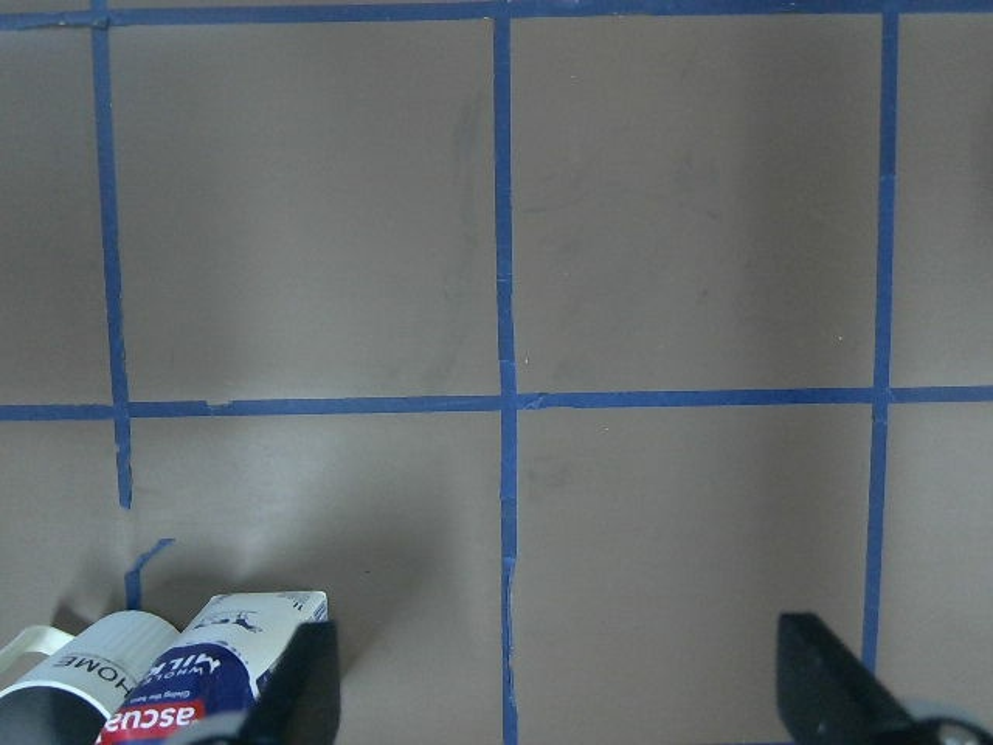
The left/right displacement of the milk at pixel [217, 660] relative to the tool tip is 6.3 in to the left.
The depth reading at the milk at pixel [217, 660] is 14.8 in.
